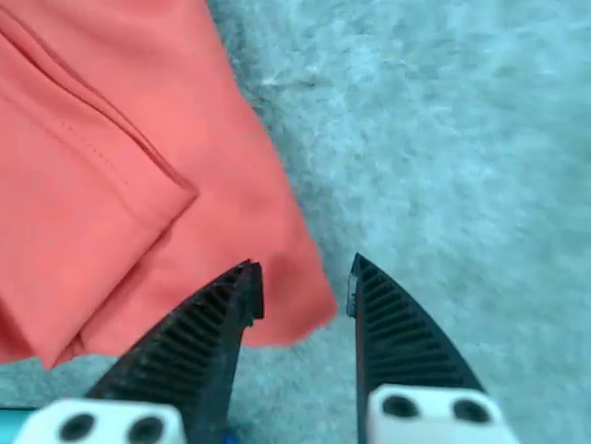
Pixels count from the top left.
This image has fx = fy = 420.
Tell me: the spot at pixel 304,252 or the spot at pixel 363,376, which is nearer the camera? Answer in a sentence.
The spot at pixel 363,376 is nearer.
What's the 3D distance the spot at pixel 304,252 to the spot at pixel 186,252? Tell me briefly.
42 millimeters
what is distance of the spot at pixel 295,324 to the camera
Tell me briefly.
164 millimeters from the camera.
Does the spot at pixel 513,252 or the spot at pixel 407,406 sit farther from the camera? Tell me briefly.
The spot at pixel 513,252.
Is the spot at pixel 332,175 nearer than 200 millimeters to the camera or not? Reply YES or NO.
YES.
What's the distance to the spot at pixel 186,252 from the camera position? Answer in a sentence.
Its depth is about 150 millimeters.
